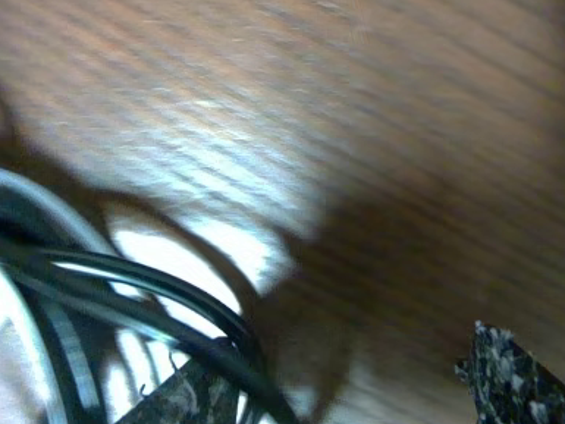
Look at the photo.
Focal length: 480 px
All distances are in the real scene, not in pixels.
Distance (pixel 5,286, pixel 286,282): 5.3 cm
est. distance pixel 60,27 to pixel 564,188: 10.0 cm
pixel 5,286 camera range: 9.6 cm
